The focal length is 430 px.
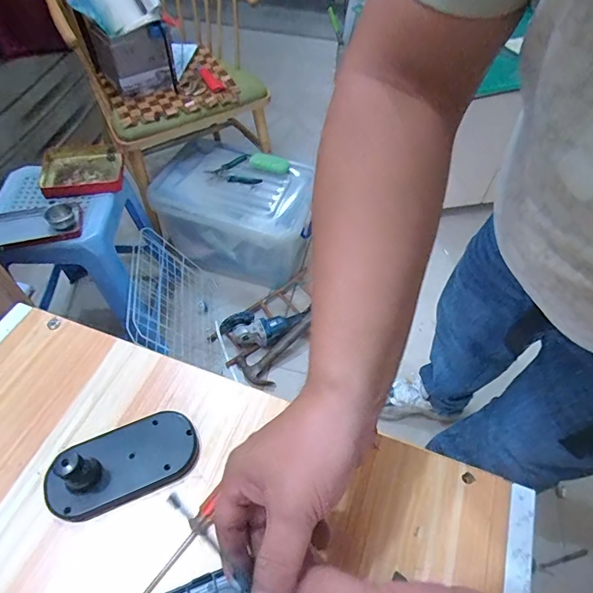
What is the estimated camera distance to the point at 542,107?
0.26 m

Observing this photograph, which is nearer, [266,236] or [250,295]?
[266,236]

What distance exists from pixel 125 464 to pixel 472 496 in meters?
0.30

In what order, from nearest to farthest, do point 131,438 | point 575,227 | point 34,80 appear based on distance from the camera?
1. point 575,227
2. point 131,438
3. point 34,80

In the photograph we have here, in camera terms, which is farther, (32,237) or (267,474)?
(32,237)

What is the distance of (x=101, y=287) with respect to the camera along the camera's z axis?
104.7 centimetres

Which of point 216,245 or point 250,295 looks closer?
point 216,245

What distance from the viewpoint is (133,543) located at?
0.35 meters

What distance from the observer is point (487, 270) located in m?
0.66

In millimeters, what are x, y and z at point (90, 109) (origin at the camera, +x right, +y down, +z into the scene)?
(-704, -637, 1491)

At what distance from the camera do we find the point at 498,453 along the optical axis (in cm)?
72.4

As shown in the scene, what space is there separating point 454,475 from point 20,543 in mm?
367

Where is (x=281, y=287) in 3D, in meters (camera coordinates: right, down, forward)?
(-0.049, -0.029, 1.419)

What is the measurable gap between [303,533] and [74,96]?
1.56m

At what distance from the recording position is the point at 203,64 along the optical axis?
138.8 cm

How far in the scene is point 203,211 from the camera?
49.42 inches

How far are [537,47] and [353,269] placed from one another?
16.4 cm

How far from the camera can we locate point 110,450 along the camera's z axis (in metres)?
0.38

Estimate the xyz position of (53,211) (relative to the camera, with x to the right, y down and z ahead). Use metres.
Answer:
(-0.541, -0.189, 0.969)

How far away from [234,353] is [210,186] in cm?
50.2

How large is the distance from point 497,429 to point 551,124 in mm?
616

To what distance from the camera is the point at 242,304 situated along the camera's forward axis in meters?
1.47

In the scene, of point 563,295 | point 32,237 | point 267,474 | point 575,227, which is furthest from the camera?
point 32,237
